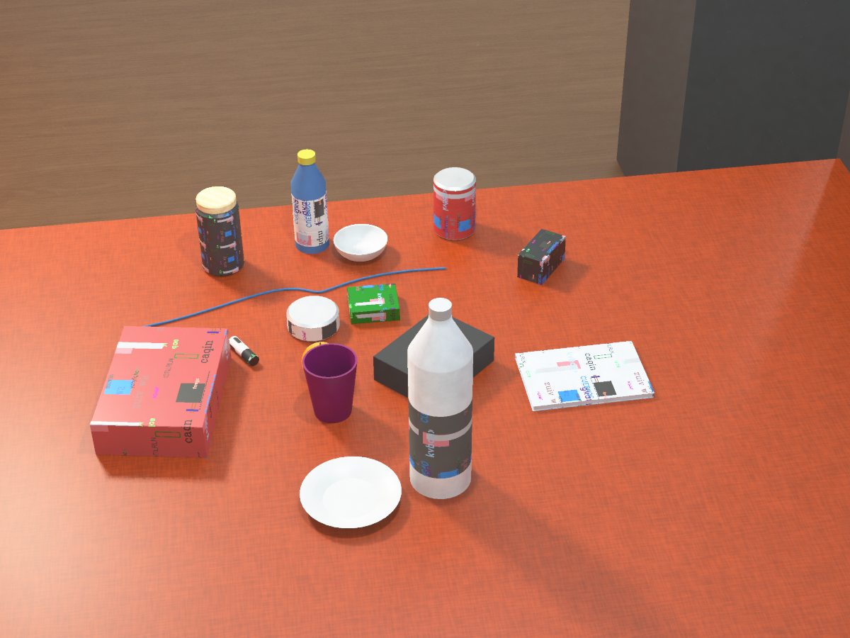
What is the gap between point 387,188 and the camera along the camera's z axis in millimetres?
3919

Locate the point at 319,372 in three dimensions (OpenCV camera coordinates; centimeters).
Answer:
(-16.0, 8.1, 217.6)

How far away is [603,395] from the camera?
86.54 inches

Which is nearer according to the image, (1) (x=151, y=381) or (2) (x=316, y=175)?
(1) (x=151, y=381)

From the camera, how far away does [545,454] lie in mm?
2110

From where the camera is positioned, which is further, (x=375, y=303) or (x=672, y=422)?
(x=375, y=303)

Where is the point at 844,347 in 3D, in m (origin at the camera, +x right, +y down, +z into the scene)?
(0.670, 0.045, 2.301)

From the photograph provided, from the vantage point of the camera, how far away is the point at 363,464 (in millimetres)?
2075

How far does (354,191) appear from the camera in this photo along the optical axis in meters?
3.906

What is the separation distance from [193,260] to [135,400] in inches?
17.48

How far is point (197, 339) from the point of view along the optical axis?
7.327 ft

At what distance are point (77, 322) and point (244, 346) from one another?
29.9cm

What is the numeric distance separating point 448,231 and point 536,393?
44.2cm

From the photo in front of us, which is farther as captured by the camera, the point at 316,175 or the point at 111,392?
the point at 316,175

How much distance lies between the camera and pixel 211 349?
221.2 centimetres

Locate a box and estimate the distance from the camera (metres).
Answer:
[373,303], 2.360 metres

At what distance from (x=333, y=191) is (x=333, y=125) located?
35.3 centimetres

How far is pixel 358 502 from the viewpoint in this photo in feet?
6.653
